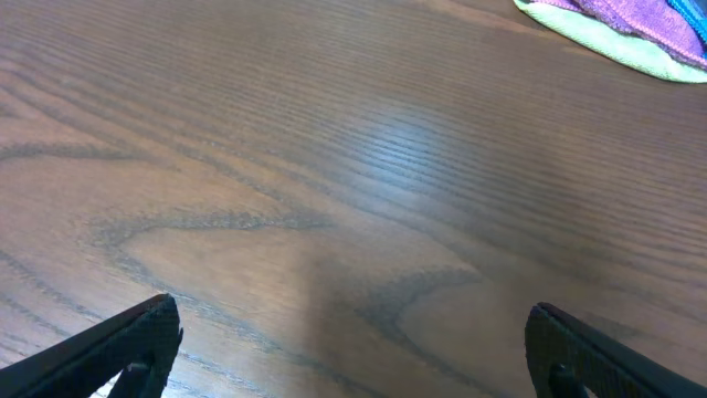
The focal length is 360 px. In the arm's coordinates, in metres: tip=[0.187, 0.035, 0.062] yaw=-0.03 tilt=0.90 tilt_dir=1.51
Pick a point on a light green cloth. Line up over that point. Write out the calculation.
Light green cloth: pixel (630, 50)
Where the gripper would land: (344, 349)
Error right in the image ~ 0.189 m
Error up in the image ~ 0.185 m
Image right, in the arm's axes = (cos(yaw), sin(yaw)) = (cos(-0.03), sin(-0.03)) = (1.000, -0.030)
Image up, in the arm's axes = (-sin(yaw), cos(yaw)) = (0.030, 1.000)
Move = error right * image right + error up * image up = 0.189 * (1.000, -0.030) + 0.185 * (0.030, 1.000) = (0.195, 0.179) m
New position = tip + move = (0.187, 0.035) + (0.195, 0.179) = (0.382, 0.214) m
Distance to move = sqrt(0.195**2 + 0.179**2) = 0.265 m
Lined up before moving (within 0.02 m)? 0.265 >= 0.02, so no
